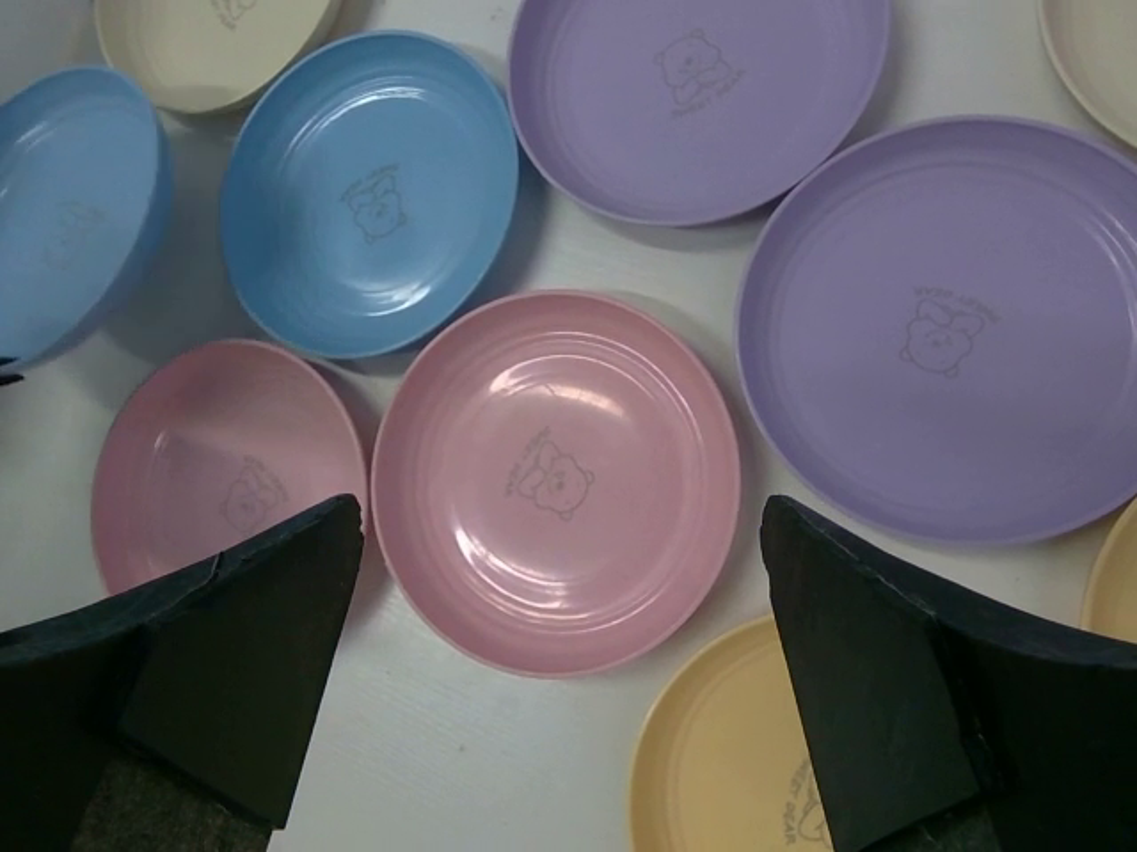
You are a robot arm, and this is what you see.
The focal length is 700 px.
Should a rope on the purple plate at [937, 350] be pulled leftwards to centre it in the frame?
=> yes
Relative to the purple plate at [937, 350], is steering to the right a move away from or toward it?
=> toward
